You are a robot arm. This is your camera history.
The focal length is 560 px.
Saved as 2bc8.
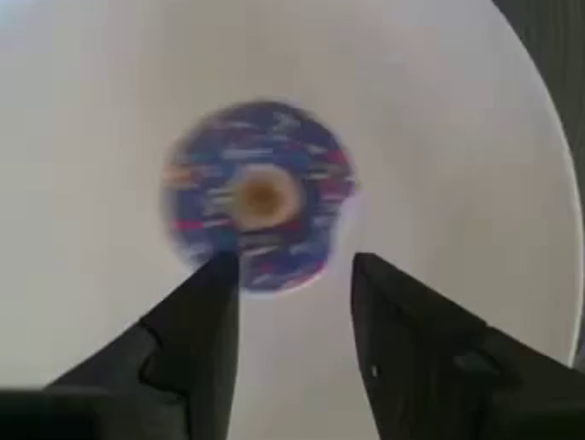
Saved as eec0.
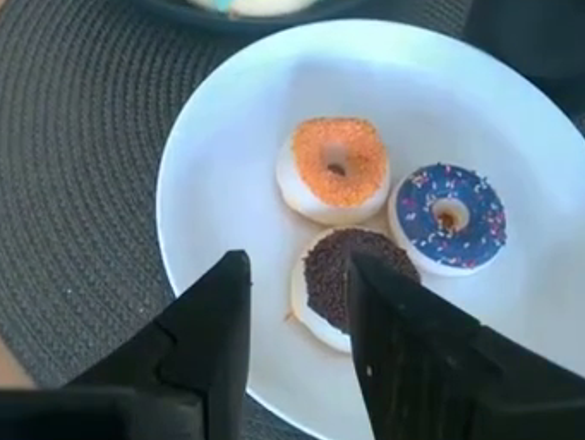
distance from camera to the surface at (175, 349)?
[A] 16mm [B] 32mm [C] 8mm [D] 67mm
D
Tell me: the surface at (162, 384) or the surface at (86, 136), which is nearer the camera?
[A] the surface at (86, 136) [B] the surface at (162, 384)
B
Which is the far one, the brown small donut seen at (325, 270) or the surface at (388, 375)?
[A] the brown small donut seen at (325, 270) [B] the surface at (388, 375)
A
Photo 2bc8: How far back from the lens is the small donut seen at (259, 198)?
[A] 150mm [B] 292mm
A
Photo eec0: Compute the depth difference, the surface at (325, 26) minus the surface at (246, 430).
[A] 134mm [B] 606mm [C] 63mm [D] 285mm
C
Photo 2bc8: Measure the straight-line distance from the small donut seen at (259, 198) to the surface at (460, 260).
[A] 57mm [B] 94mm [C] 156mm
A
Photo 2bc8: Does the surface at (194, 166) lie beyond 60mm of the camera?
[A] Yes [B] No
A
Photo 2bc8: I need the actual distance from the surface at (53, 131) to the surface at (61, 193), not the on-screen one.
18mm
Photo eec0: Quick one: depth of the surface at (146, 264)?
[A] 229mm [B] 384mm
A
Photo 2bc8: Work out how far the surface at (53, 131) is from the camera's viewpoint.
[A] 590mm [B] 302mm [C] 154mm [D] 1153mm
C
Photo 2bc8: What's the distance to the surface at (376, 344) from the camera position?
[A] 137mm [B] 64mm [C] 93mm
C
